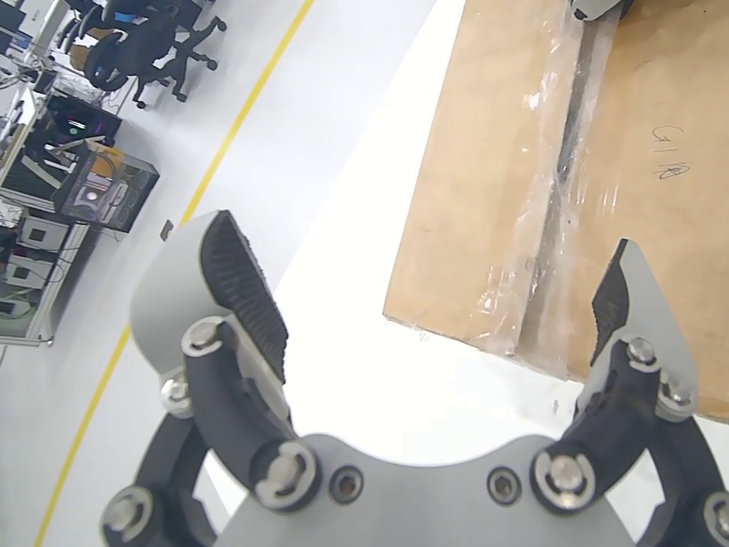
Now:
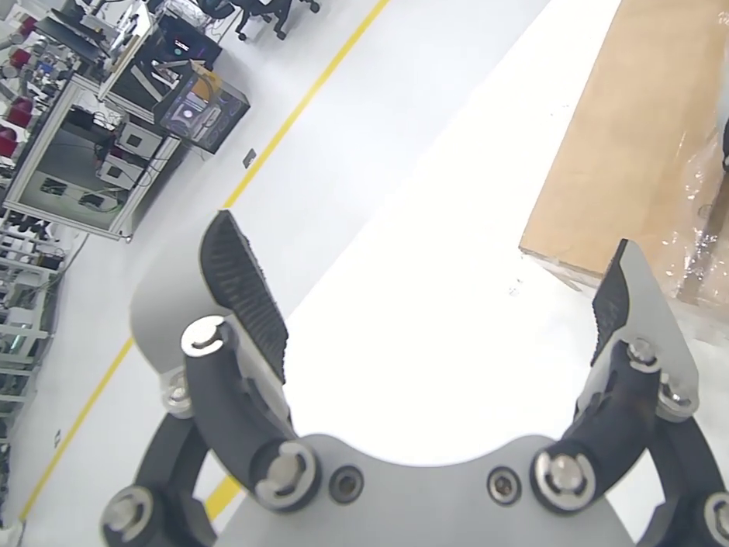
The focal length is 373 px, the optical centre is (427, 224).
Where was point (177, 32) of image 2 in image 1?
[69, 111]
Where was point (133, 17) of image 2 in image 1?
[19, 104]
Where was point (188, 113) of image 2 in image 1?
[91, 195]
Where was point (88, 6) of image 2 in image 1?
out of view
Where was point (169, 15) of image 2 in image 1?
[58, 96]
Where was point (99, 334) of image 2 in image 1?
[37, 454]
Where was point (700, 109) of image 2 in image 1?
[520, 154]
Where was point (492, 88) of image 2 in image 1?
[372, 136]
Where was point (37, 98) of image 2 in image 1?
out of view
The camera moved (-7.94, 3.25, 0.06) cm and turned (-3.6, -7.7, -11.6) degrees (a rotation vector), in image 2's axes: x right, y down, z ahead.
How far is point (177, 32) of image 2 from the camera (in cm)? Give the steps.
Match in image 1: (69, 111)
Lens distortion: too large to triangulate
Estimated depth ≈ 324.3 cm
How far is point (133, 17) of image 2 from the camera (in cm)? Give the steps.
Match in image 1: (19, 104)
Lens distortion: too large to triangulate
Estimated depth ≈ 283.9 cm
